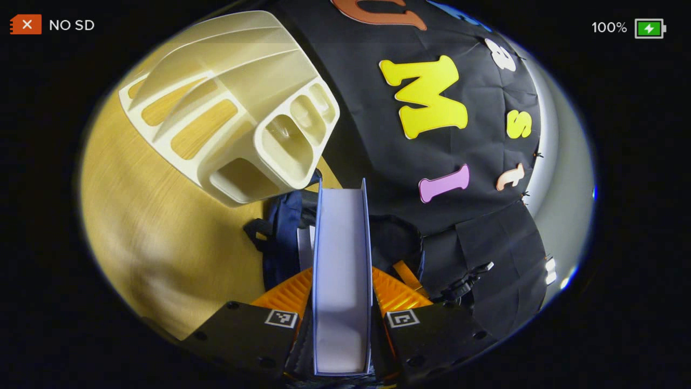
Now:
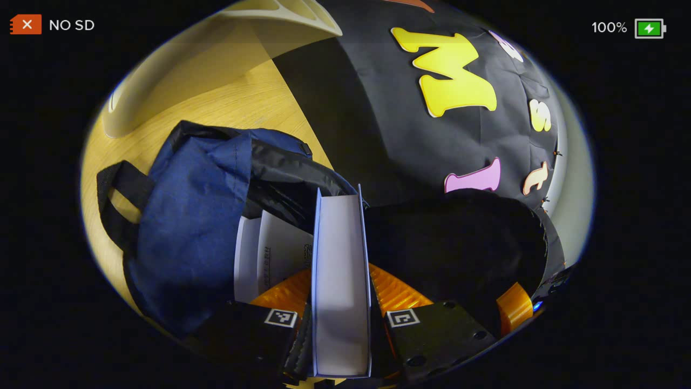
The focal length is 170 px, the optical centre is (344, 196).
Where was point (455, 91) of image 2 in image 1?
[430, 116]
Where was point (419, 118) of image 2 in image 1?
[397, 140]
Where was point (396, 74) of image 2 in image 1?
[381, 108]
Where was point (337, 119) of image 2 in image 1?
[336, 146]
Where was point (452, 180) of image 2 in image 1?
[424, 183]
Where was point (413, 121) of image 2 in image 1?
[392, 143]
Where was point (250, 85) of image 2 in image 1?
hidden
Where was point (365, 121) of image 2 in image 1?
[357, 146]
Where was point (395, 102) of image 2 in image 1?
[378, 132]
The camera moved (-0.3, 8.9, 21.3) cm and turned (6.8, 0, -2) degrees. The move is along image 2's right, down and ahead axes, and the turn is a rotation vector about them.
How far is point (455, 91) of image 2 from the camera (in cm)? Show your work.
Match in image 1: (430, 116)
Lens distortion: too large to triangulate
Depth by eye ≈ 31.3 cm
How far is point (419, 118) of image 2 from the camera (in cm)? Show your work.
Match in image 1: (397, 140)
Lens distortion: too large to triangulate
Depth by eye ≈ 38.9 cm
